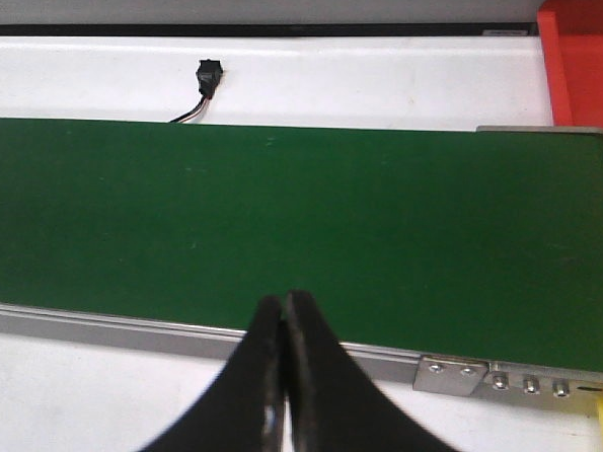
For the fingertips to be even with the red tray at pixel (578,57), the arm must advance 0.357 meters.
For the fingertips to be even with the small black connector at pixel (208,73), the arm must advance 0.390 meters.
The red tray at pixel (578,57) lies to the gripper's right.
